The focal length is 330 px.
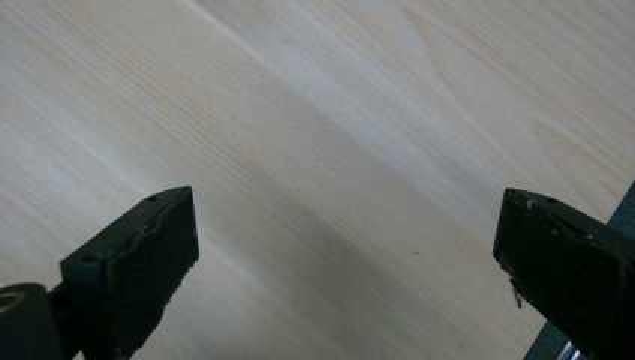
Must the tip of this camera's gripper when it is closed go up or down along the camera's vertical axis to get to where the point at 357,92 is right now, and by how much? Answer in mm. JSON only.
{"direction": "up", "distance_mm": 48}

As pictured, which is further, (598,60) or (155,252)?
(598,60)

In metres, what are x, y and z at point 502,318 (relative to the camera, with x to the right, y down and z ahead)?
(0.084, 0.063, 0.147)

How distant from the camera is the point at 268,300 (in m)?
0.14

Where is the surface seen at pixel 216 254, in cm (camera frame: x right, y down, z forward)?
(-4.3, 3.2, 14.0)

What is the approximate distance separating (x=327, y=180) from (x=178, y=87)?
0.08m

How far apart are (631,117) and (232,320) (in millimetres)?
215

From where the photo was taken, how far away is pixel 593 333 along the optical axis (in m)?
0.06

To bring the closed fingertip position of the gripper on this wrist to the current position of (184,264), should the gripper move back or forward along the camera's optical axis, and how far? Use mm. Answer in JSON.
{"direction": "back", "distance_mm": 29}

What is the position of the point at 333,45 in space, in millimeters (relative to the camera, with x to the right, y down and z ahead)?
(8, -64, 155)

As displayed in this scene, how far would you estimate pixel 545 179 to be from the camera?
15.6 centimetres

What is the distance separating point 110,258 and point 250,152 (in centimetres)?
9.2

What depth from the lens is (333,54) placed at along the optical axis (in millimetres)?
154

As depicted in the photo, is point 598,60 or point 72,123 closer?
point 72,123

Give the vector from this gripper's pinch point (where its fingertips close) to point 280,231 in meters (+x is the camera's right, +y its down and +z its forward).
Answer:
(-0.025, 0.016, 0.031)

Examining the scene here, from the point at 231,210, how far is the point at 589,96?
0.604 feet

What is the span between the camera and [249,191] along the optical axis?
0.472 ft

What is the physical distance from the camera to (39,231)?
13.5cm

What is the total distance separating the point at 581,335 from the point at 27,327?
3.91 inches

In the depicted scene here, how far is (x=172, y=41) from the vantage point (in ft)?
0.49

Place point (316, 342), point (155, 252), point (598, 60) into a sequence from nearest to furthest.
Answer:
point (155, 252) < point (316, 342) < point (598, 60)

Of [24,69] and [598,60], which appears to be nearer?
[24,69]

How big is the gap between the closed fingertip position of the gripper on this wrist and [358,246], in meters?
0.04

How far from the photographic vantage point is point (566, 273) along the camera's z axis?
6.7cm

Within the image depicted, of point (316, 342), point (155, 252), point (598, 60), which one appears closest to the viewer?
point (155, 252)

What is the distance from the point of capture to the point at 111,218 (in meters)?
0.14

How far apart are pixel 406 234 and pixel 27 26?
0.19m
